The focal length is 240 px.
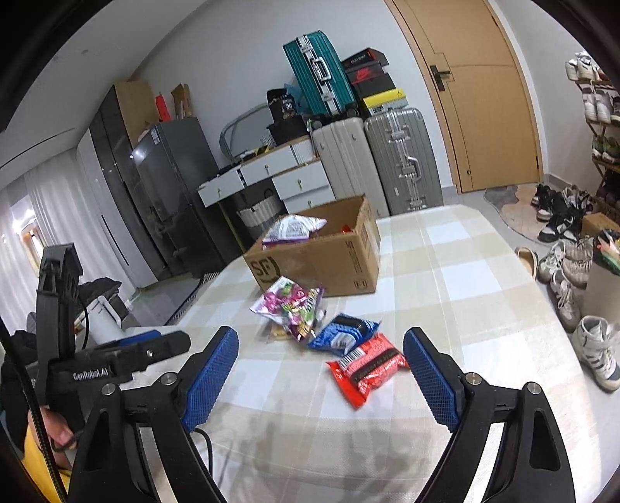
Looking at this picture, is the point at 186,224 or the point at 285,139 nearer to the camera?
the point at 285,139

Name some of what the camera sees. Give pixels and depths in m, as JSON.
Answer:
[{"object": "red packet", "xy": [368, 364], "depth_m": 0.242}, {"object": "purple snack bag", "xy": [291, 305], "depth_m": 0.348}, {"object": "blue packet", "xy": [344, 334], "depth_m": 0.291}, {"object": "cardboard box", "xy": [329, 259], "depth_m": 0.373}]

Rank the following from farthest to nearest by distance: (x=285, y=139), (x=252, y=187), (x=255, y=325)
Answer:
(x=252, y=187) → (x=285, y=139) → (x=255, y=325)

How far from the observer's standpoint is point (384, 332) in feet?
1.010

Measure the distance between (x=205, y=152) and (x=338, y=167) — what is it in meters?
1.545

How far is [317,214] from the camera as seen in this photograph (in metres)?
0.524

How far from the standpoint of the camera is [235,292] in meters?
0.574

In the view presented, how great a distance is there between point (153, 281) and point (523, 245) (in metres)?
4.135

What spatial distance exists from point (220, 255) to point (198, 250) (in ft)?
0.958

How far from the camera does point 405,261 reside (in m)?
0.432

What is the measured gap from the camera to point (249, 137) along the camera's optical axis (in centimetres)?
201.4

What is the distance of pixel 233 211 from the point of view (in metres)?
2.116

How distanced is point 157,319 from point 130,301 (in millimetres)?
1632

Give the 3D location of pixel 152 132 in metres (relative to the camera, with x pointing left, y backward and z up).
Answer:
(1.601, -1.581, 1.294)

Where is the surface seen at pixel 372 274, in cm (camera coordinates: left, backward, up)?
(-8.5, -37.8, -1.1)

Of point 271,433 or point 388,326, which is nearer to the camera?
point 271,433

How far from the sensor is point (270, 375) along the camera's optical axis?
310 millimetres

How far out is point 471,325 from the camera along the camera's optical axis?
253 millimetres
